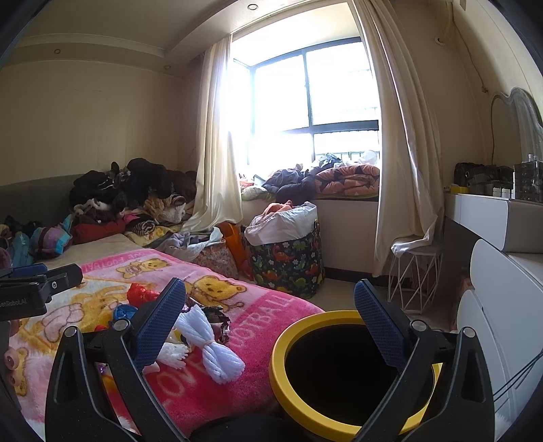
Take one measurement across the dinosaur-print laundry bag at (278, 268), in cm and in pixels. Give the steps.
Actual size ≈ 50.5 cm
Edges: (254, 276), (322, 256)
Size in the image = sqrt((322 - 254)^2 + (276 - 256)^2) = 71 px
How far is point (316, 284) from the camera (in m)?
1.389
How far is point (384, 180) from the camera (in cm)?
112.8
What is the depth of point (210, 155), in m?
1.830
